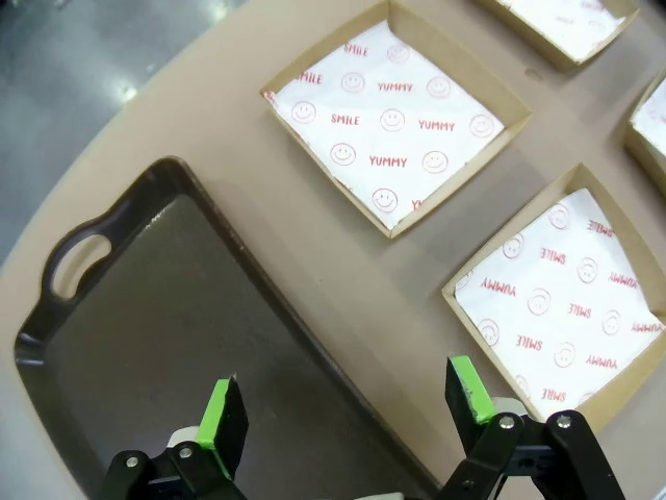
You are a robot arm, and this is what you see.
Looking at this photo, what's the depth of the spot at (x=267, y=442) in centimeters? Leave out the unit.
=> 24.6
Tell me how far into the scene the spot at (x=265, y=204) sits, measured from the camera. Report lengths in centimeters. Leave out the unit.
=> 27.1
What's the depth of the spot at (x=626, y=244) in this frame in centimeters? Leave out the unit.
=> 21.6
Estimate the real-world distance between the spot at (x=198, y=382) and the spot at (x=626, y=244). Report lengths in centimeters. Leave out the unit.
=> 33.5
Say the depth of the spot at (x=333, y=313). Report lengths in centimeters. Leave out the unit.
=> 25.3
